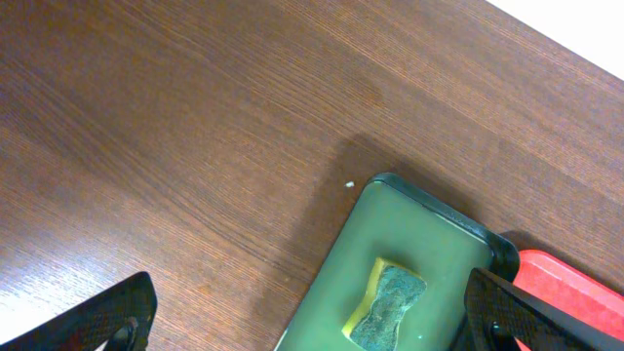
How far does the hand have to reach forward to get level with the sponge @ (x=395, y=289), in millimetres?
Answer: roughly 181 mm
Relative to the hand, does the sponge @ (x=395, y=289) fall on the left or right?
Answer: right
